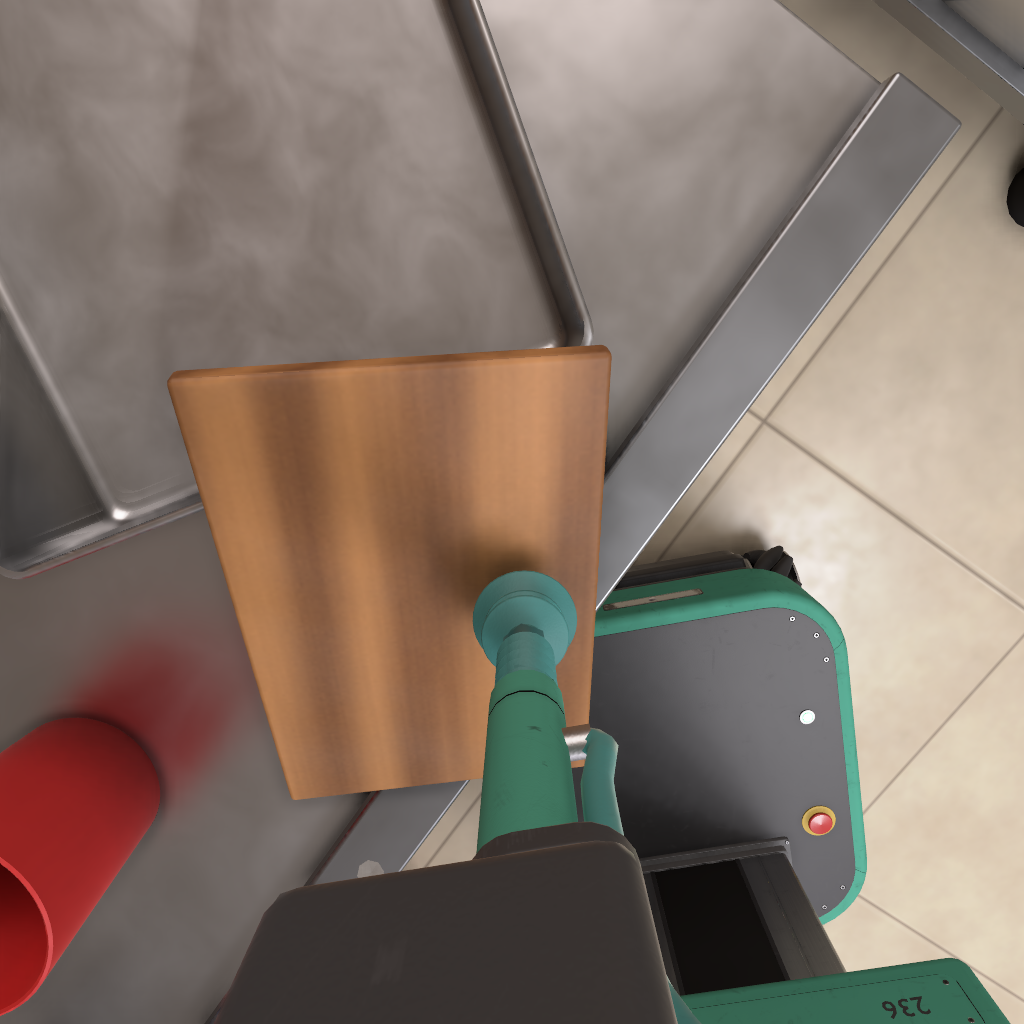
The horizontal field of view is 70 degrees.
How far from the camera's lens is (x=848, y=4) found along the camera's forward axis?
3.421ft

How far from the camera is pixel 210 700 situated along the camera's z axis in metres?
0.311

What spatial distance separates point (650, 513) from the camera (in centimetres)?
27.8

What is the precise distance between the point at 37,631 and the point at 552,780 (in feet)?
0.888

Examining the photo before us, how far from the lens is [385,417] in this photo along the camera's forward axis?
0.202 metres

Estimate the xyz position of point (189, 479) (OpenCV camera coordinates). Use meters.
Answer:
(-0.127, -0.013, 0.285)

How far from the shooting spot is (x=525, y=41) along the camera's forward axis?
25.4 centimetres

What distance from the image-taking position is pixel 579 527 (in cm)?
23.2

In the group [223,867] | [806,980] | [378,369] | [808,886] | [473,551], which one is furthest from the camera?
[808,886]

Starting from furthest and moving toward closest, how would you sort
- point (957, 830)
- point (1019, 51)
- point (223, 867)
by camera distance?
point (957, 830) → point (1019, 51) → point (223, 867)

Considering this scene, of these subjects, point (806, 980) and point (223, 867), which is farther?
point (806, 980)

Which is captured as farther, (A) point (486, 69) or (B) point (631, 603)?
(B) point (631, 603)

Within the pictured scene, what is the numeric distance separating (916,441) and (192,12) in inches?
47.50

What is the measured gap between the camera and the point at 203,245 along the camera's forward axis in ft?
0.871

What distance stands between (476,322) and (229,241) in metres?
0.095

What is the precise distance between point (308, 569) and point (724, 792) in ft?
3.155

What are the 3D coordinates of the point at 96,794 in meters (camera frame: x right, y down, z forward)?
(-0.160, 0.109, 0.279)

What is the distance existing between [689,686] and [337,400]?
2.926 ft

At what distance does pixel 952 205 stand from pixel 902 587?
1.994 ft

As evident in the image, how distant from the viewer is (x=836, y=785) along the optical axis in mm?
1026

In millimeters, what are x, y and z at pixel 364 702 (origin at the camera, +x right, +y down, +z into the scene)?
(-53, 69, 263)

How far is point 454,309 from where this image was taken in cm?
26.9
